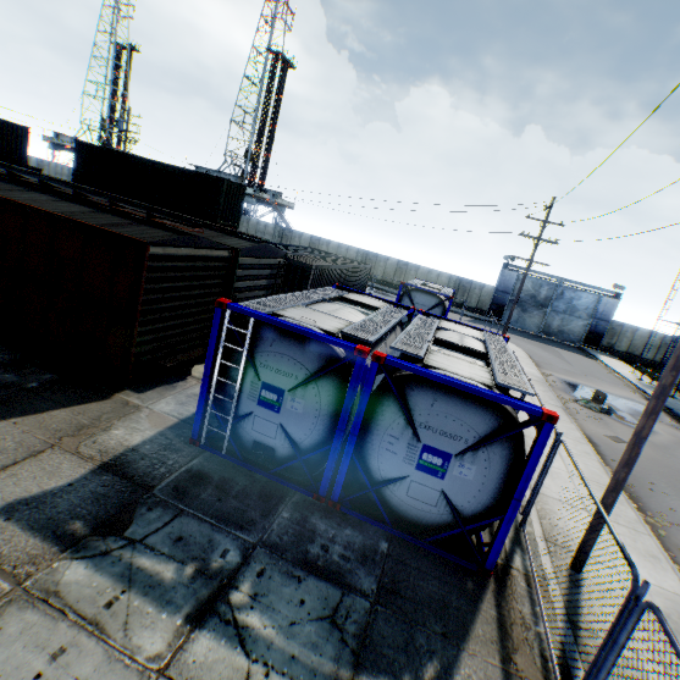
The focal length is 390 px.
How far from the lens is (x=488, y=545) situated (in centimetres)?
677

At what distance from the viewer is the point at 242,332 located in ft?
24.3

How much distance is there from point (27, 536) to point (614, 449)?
1691 centimetres

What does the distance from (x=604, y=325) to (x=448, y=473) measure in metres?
41.3

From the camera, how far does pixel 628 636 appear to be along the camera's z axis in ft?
13.2

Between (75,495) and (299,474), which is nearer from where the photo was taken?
(75,495)

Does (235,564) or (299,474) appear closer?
(235,564)

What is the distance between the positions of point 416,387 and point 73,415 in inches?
264

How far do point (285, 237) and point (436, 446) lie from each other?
44.6 meters

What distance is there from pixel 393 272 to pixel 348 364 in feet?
128

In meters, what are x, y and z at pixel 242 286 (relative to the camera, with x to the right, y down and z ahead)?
(-3.04, -1.68, 12.20)

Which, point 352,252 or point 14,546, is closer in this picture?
point 14,546

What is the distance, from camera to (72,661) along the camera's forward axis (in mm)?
4122

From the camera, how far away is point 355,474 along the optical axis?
7.26m

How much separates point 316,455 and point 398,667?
10.9ft

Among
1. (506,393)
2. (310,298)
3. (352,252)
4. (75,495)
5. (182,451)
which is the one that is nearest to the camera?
(75,495)

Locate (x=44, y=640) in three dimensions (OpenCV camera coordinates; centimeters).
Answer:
(-306, 311, 423)

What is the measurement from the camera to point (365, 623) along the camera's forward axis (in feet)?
17.3

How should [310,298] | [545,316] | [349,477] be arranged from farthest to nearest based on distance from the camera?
[545,316] → [310,298] → [349,477]

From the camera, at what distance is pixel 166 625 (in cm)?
465

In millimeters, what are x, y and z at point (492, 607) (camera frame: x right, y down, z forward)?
(2328, 4066, 6021)

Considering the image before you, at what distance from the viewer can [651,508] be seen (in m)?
10.7

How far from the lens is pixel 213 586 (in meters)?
5.24
